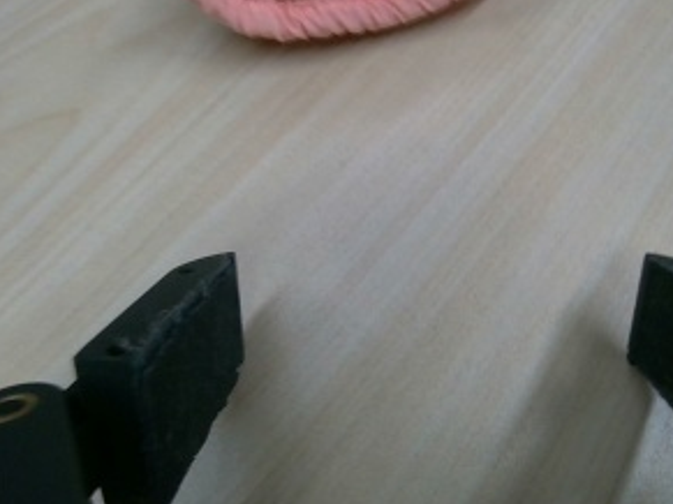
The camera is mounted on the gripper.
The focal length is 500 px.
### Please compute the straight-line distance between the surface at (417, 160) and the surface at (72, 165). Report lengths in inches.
Roughly 3.3 inches

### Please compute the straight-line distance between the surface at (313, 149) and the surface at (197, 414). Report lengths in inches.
Roughly 2.8 inches

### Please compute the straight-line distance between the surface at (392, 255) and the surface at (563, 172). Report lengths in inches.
Roughly 1.9 inches

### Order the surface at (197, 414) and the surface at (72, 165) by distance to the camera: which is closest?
The surface at (197, 414)

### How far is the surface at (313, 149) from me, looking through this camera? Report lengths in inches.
Roughly 5.0 inches

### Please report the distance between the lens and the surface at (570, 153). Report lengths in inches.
Roughly 4.7 inches

